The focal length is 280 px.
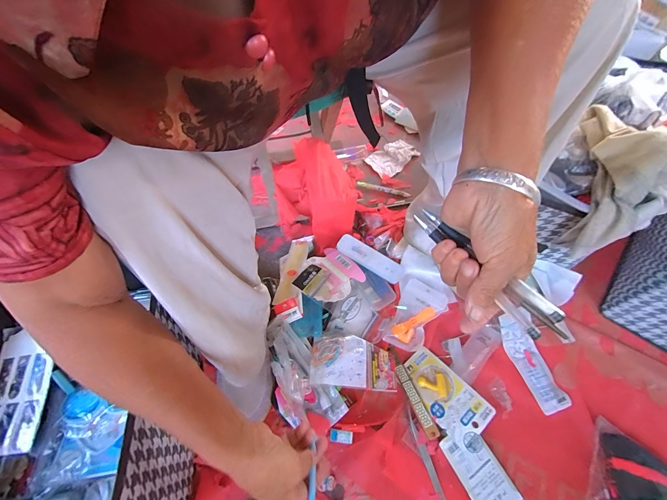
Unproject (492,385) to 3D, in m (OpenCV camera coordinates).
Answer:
(0.266, 0.228, 0.472)

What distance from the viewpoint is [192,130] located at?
0.531 feet

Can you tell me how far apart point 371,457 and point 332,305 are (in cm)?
23.7

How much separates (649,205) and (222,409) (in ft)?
1.93

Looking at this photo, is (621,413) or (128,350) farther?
(621,413)

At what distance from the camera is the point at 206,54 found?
0.13 m

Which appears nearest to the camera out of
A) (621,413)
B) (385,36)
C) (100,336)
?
(385,36)

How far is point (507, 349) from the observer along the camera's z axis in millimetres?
504

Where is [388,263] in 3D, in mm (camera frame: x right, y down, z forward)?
(111, 26, 565)

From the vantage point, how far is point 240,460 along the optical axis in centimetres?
26.1

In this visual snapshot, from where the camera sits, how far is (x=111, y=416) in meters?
0.42

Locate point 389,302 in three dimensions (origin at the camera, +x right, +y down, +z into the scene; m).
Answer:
(0.109, 0.101, 0.544)

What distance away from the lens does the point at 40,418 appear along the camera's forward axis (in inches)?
16.16

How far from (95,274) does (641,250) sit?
83.4 centimetres

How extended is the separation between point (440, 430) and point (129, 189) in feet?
1.62

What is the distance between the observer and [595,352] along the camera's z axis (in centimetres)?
49.2

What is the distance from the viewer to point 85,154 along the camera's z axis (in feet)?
0.43

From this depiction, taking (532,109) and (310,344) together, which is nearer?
(532,109)

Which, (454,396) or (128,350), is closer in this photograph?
(128,350)

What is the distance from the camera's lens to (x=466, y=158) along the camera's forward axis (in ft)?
0.72

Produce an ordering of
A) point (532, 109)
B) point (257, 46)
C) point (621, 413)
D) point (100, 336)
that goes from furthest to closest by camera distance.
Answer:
1. point (621, 413)
2. point (100, 336)
3. point (532, 109)
4. point (257, 46)

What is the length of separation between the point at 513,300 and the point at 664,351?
529mm

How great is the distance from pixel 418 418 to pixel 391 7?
1.650 feet
